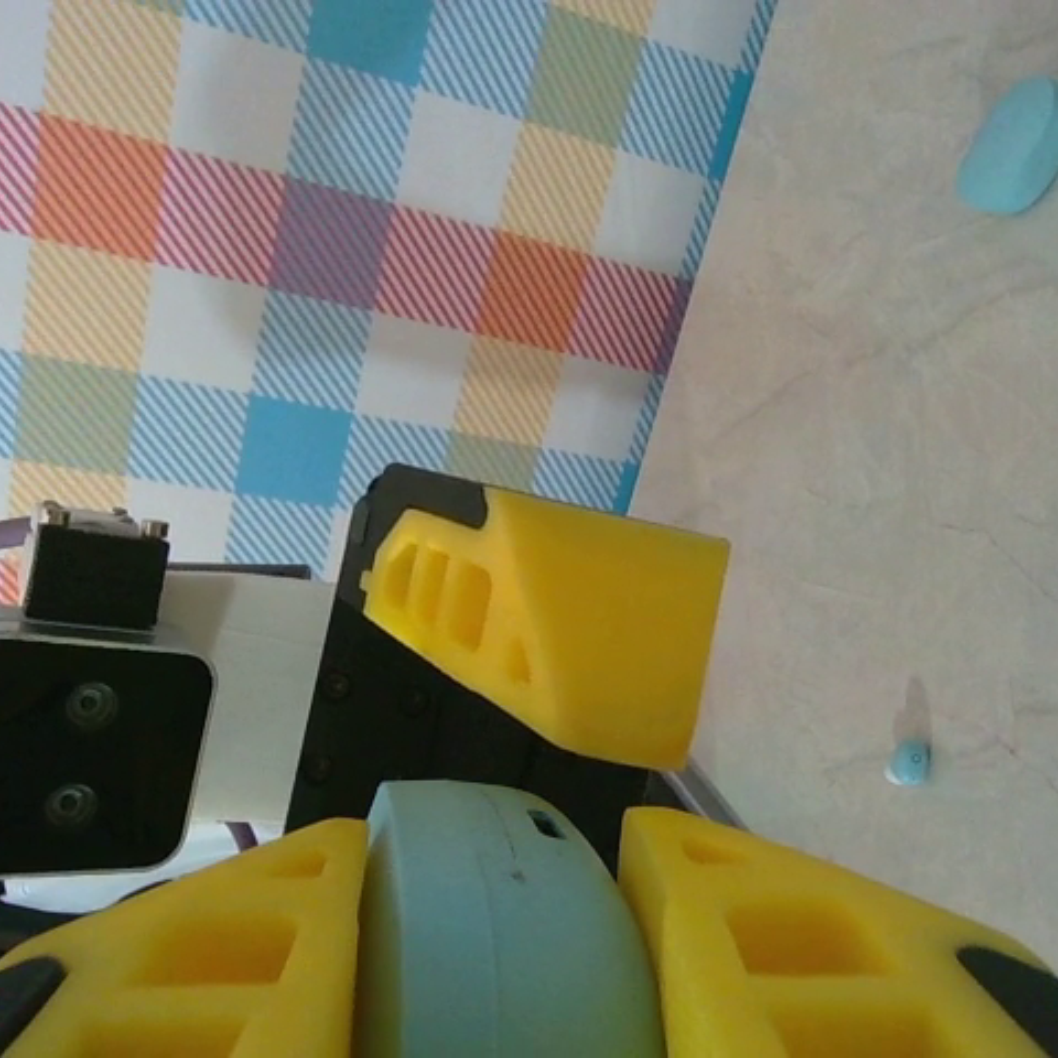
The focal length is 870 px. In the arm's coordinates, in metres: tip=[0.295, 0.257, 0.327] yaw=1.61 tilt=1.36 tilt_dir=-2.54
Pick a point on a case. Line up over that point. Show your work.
Case: pixel (494, 929)
Spot straight below the gripper: (501, 858)
Error right in the picture ≈ 0.015 m
Error up in the picture ≈ -0.009 m
Picture right, in the arm's axes = (cos(yaw), sin(yaw)) = (cos(1.61), sin(1.61)) = (-0.039, 0.999)
Picture up, in the arm's axes = (-sin(yaw), cos(yaw)) = (-0.999, -0.039)
Move = error right × picture right + error up × picture up = 0.015 × (-0.039, 0.999) + (-0.009) × (-0.999, -0.039) = (0.008, 0.015) m
New position = tip + move = (0.295, 0.257) + (0.008, 0.015) = (0.303, 0.272) m
Length of the move = √(0.008² + 0.015²) = 0.017 m
Lined up already (within 0.02 m)? 0.017 < 0.02, so yes
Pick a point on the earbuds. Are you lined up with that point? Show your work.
Earbuds: pixel (911, 763)
Spot straight below the gripper: (501, 858)
Error right in the picture ≈ -0.232 m, after correcting for the viewing angle (in raw pixels, the point is right of the landing spot)
Error up in the picture ≈ 0.093 m
Picture right, in the arm's axes = (cos(yaw), sin(yaw)) = (cos(1.61), sin(1.61)) = (-0.039, 0.999)
Picture up, in the arm's axes = (-sin(yaw), cos(yaw)) = (-0.999, -0.039)
Move = error right × picture right + error up × picture up = -0.232 × (-0.039, 0.999) + 0.093 × (-0.999, -0.039) = (-0.084, -0.235) m
New position = tip + move = (0.295, 0.257) + (-0.084, -0.235) = (0.211, 0.022) m
Length of the move = √((-0.084)² + (-0.235)²) = 0.250 m
Lined up (within 0.02 m)? 0.250 ≥ 0.02, so no
